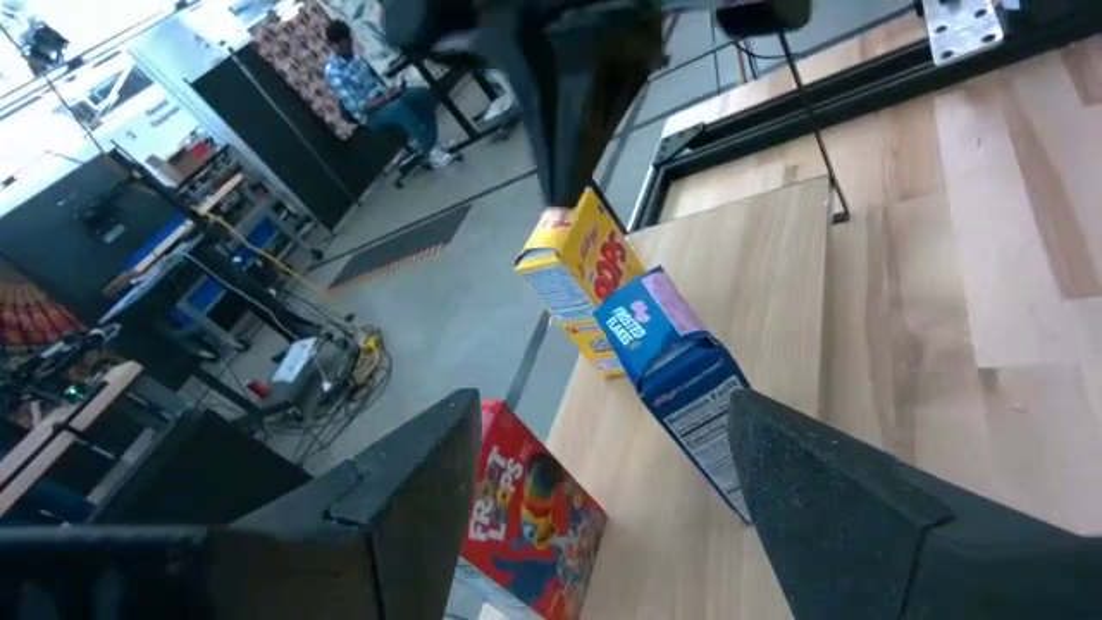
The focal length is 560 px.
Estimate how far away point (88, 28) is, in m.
4.204
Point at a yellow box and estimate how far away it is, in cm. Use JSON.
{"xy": [575, 260], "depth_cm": 36.2}
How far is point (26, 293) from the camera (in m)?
2.357
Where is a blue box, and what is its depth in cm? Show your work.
Position in the image: (682, 369)
Edge pixels: (660, 423), (735, 363)
Apparent span = sqrt((735 - 660)^2 + (423 - 363)^2) = 96 px
Real span ≈ 4.0 cm
Depth = focal length * real span / apparent span = 560 * 4.0 / 96 = 23.3 cm
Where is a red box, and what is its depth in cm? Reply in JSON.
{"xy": [538, 517], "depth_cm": 29.2}
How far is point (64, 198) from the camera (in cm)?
240.8
